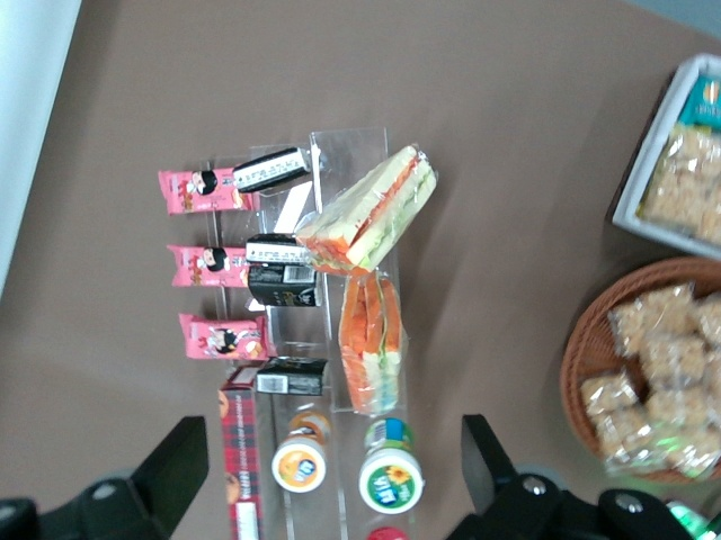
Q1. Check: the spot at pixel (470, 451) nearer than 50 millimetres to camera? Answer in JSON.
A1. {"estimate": false}

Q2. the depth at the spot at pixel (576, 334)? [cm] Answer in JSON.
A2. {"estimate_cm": 53.4}

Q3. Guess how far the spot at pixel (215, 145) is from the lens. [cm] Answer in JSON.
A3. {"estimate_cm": 57.8}

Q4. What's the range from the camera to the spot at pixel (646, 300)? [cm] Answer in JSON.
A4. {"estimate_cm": 54.0}

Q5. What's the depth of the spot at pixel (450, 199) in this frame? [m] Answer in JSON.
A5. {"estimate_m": 0.574}

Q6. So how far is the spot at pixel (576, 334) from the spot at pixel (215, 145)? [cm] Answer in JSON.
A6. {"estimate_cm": 52.4}

